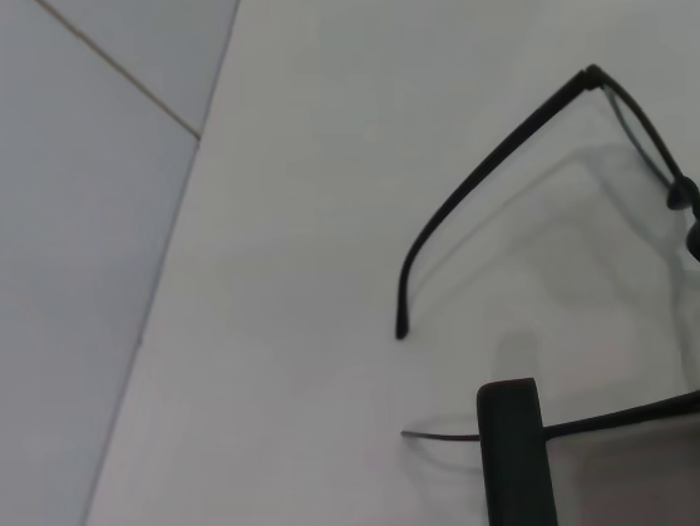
The z-distance from the camera to the spot at pixel (380, 40) is 46 centimetres.
Of the two, the spot at pixel (15, 92) and the spot at pixel (610, 412), the farther is the spot at pixel (15, 92).
From the viewpoint of this photo, the spot at pixel (83, 485) is 40 centimetres away.
As far as I can tell, the spot at pixel (522, 57) is 40 centimetres from the camera.
The estimated distance from the spot at pixel (380, 40) to the spot at pixel (15, 92) is 21 centimetres.
From where the picture was taken, the spot at pixel (577, 39) is about 38 centimetres away.
